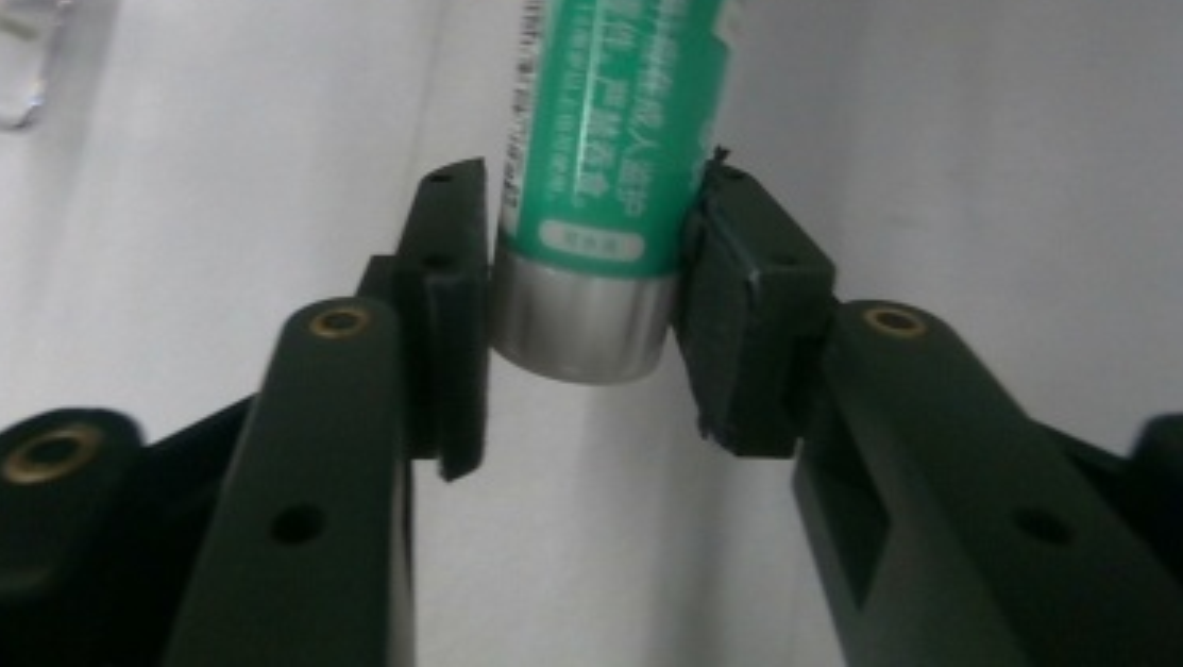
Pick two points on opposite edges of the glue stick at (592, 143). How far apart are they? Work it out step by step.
Real size ≈ 2.3 cm
Endpoints: (511, 133), (704, 157)
Size in pixels = √((704 − 511)² + (157 − 133)²) = 194 px
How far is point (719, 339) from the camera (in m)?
0.084
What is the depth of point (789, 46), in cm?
13.4
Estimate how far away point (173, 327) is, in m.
0.180
